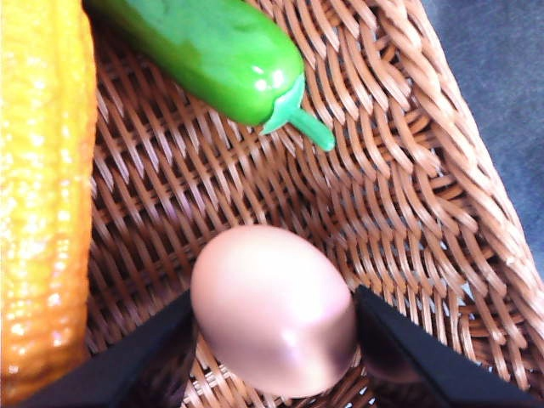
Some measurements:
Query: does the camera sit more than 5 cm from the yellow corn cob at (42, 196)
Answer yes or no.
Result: Yes.
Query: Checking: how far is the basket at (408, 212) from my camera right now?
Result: About 12.4 cm.
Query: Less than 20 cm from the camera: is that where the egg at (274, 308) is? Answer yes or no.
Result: Yes.
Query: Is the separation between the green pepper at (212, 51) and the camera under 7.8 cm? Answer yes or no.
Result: No.
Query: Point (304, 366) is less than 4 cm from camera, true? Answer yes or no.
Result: No.
